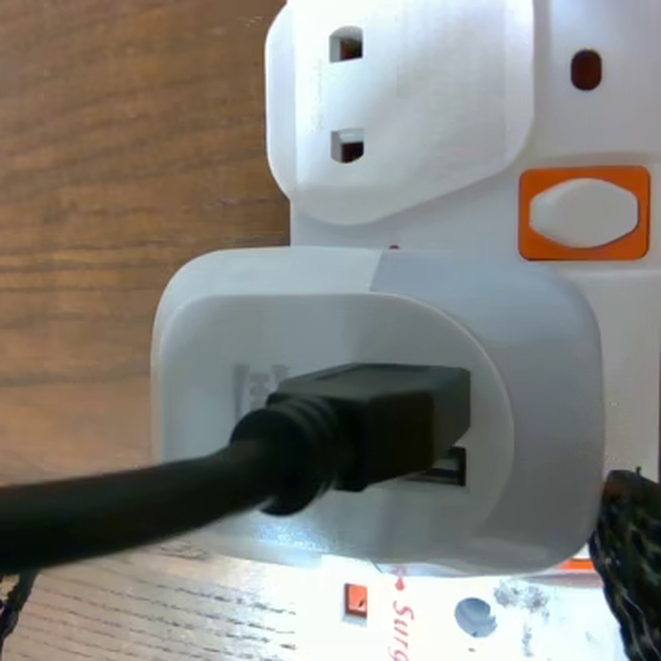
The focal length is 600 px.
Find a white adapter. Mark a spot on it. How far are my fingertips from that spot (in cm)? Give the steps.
Where the fingertips would meet: at (272, 546), depth ≈ 9.5 cm
White adapter: at (469, 111), depth ≈ 9.9 cm
Forward = object depth - fingertip depth = 9.9 - 9.5 = 0.4 cm
Right of the fingertips ≈ 3.3 cm
Down from the fingertips ≈ -7.1 cm
Total distance = sqrt(forward^2 + right^2 + down^2) = sqrt(0.4^2 + 3.3^2 + (-7.1)^2) = 7.8 cm
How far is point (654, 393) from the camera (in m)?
0.101
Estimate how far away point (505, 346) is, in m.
0.074
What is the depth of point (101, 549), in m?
0.034
